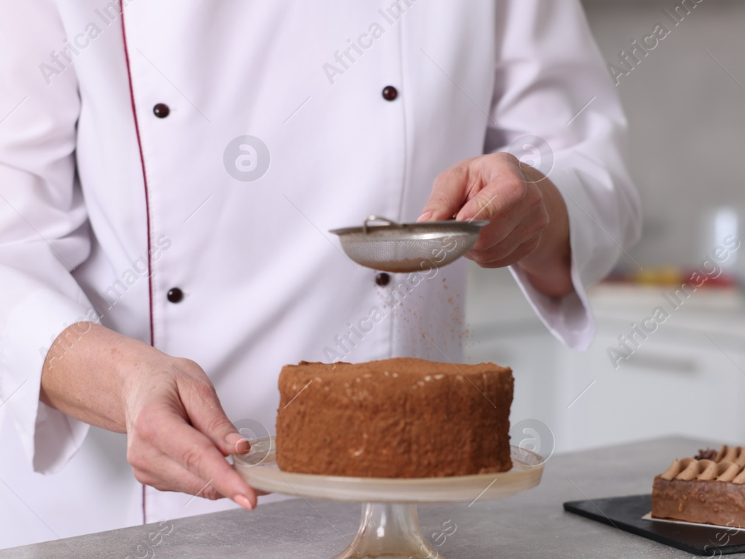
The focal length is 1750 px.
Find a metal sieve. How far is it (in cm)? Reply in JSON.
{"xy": [407, 242], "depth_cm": 123.9}
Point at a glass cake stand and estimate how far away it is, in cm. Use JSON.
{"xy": [387, 515], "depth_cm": 121.8}
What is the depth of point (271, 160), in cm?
147.4
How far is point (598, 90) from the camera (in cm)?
164.7
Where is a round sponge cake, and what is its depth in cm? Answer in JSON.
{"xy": [393, 418], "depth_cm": 119.0}
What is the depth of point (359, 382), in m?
1.198
